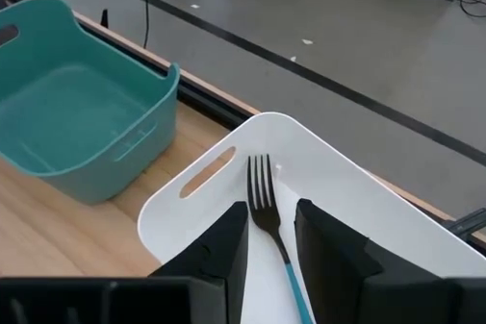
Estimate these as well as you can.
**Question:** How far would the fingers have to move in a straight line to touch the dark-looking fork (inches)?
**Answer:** 6.5

